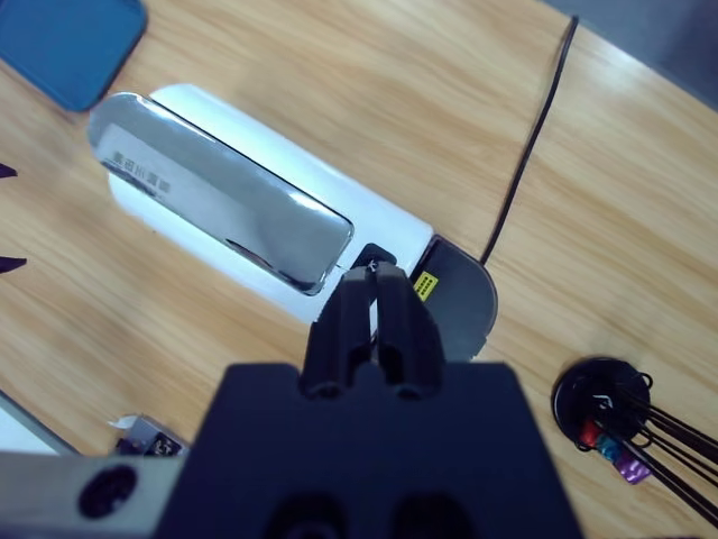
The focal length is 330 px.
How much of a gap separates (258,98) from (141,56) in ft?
0.542

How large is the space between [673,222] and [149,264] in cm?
64.3

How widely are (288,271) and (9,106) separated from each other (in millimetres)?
561

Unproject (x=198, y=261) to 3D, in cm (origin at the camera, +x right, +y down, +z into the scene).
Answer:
(-21.8, -3.1, 42.5)

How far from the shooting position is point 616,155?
382 millimetres

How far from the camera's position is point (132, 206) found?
0.211 meters

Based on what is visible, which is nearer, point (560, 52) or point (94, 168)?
point (560, 52)

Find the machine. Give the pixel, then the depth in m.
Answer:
(264, 230), 0.193 m

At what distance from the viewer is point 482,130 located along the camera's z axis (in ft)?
1.281

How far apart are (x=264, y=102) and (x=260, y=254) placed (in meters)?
0.302

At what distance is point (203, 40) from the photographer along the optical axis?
40.7 cm

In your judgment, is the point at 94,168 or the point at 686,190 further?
the point at 94,168

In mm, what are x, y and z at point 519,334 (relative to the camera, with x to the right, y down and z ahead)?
(183, 59, 403)

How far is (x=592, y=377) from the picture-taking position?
1.271 ft

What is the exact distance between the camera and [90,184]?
429 millimetres

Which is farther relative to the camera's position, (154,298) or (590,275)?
(154,298)

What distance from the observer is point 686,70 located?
105.3cm

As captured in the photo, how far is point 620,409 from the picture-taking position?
0.377 meters
